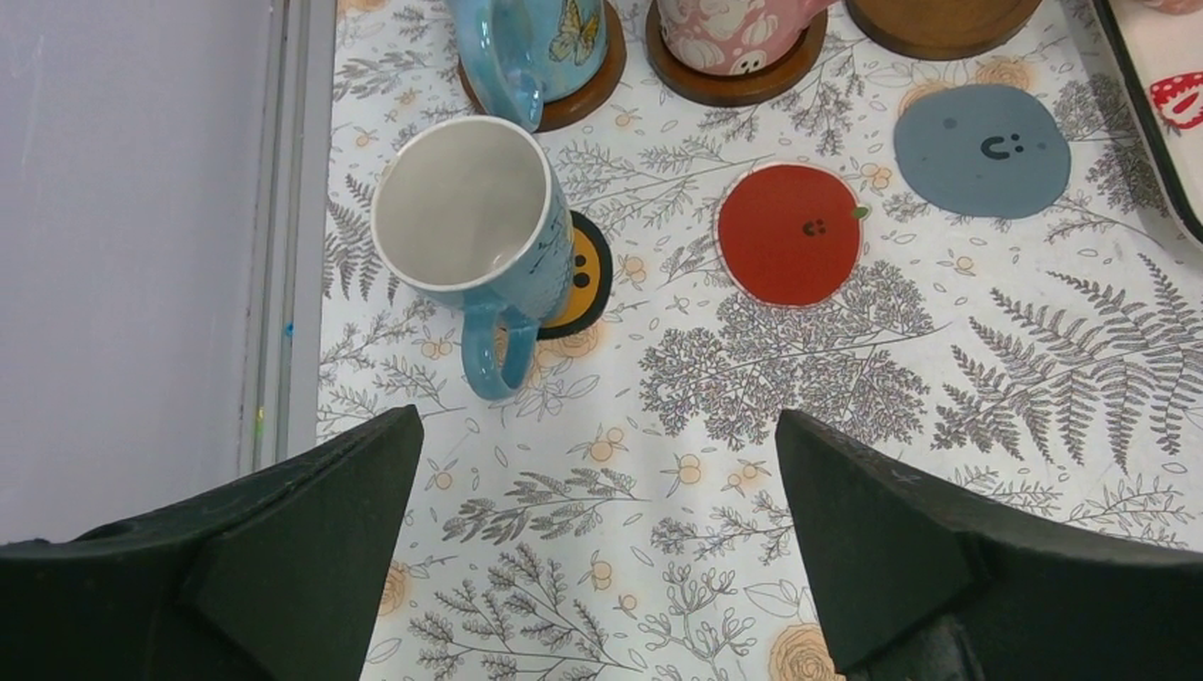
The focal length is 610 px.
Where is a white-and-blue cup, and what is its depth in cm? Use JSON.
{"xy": [470, 206], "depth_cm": 30.9}
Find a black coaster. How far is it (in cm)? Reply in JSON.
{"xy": [590, 248], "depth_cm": 35.6}
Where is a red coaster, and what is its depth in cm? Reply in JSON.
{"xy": [790, 213], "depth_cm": 34.2}
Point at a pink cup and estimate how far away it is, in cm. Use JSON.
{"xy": [728, 36], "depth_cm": 32.6}
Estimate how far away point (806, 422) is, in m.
0.134
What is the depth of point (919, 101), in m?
0.346
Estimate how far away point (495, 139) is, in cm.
27.1
